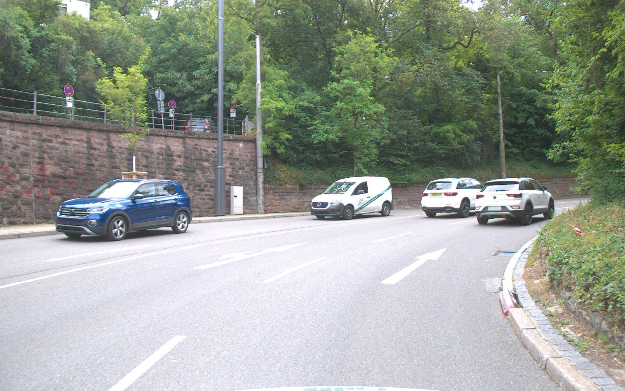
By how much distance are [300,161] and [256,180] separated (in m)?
4.84

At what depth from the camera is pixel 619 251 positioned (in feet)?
19.6

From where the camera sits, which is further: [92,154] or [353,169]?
[353,169]

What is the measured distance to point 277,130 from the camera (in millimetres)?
30586

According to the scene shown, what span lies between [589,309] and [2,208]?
714 inches

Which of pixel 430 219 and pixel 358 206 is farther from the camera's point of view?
pixel 358 206

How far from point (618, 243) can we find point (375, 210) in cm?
1749

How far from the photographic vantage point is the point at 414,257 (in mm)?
11431

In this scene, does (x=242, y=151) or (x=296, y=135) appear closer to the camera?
(x=242, y=151)

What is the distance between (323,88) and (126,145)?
15.5m

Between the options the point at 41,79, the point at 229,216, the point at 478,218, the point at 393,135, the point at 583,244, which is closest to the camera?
the point at 583,244

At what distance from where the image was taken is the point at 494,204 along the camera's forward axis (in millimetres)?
17574

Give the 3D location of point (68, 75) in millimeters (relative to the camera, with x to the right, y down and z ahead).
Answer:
(-14085, -6310, 29705)

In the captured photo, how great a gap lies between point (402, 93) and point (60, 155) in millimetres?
29120

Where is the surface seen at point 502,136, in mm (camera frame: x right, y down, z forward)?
(14140, -4057, 40285)

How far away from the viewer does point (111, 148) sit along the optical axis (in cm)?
2212

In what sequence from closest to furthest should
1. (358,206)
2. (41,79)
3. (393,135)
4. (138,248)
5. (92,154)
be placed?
1. (138,248)
2. (92,154)
3. (358,206)
4. (41,79)
5. (393,135)

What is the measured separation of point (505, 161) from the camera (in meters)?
41.9

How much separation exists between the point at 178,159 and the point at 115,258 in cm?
1475

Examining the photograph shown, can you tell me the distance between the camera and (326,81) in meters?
35.1

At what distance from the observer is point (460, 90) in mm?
37017

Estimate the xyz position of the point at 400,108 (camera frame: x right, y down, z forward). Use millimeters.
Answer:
(5823, -5656, 36968)

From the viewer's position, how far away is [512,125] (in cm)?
4298
